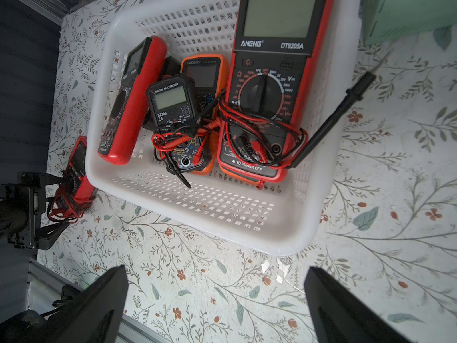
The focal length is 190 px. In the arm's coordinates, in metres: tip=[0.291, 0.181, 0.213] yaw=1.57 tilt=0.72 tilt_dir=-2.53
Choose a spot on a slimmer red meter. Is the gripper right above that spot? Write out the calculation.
Slimmer red meter: pixel (127, 103)
Where the gripper would land: (268, 235)
Error right in the image: about -0.196 m
Error up in the image: about 0.156 m
Image right, in the arm's axes = (cos(yaw), sin(yaw)) = (cos(1.57), sin(1.57)) = (0.001, 1.000)
Image up, in the arm's axes = (-sin(yaw), cos(yaw)) = (-1.000, 0.001)
Move = error right * image right + error up * image up = -0.196 * (0.001, 1.000) + 0.156 * (-1.000, 0.001) = (-0.156, -0.196) m
Goal = tip + move = (0.291, 0.181) + (-0.156, -0.196) = (0.135, -0.015) m
Length of the move = sqrt((-0.156)^2 + (-0.196)^2) = 0.251 m
Lined up (within 0.02 m)? 0.251 >= 0.02, so no
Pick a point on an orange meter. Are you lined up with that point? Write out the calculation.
Orange meter: pixel (204, 74)
Where the gripper would land: (268, 235)
Error right in the image: about -0.106 m
Error up in the image: about 0.210 m
Image right, in the arm's axes = (cos(yaw), sin(yaw)) = (cos(1.57), sin(1.57)) = (0.001, 1.000)
Image up, in the arm's axes = (-sin(yaw), cos(yaw)) = (-1.000, 0.001)
Move = error right * image right + error up * image up = -0.106 * (0.001, 1.000) + 0.210 * (-1.000, 0.001) = (-0.210, -0.106) m
Goal = tip + move = (0.291, 0.181) + (-0.210, -0.106) = (0.081, 0.075) m
Length of the move = sqrt((-0.210)^2 + (-0.106)^2) = 0.235 m
Lined up (within 0.02 m)? 0.235 >= 0.02, so no
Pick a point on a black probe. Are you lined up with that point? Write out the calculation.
Black probe: pixel (335, 116)
Where the gripper would land: (268, 235)
Error right in the image: about 0.060 m
Error up in the image: about 0.095 m
Image right, in the arm's axes = (cos(yaw), sin(yaw)) = (cos(1.57), sin(1.57)) = (0.001, 1.000)
Image up, in the arm's axes = (-sin(yaw), cos(yaw)) = (-1.000, 0.001)
Move = error right * image right + error up * image up = 0.060 * (0.001, 1.000) + 0.095 * (-1.000, 0.001) = (-0.095, 0.060) m
Goal = tip + move = (0.291, 0.181) + (-0.095, 0.060) = (0.196, 0.241) m
Length of the move = sqrt((-0.095)^2 + 0.060^2) = 0.112 m
Lined up (within 0.02 m)? 0.112 >= 0.02, so no
